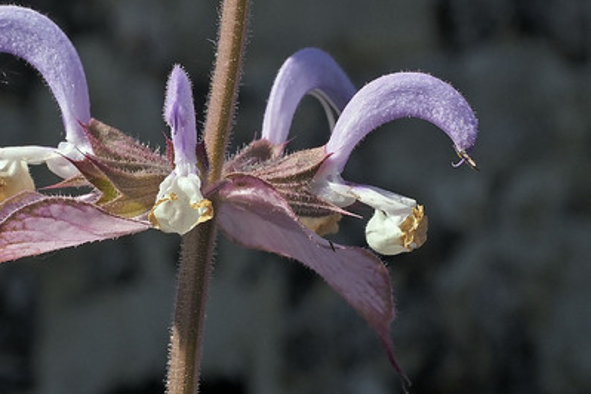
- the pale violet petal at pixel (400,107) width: 4 mm
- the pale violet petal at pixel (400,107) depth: 158 mm
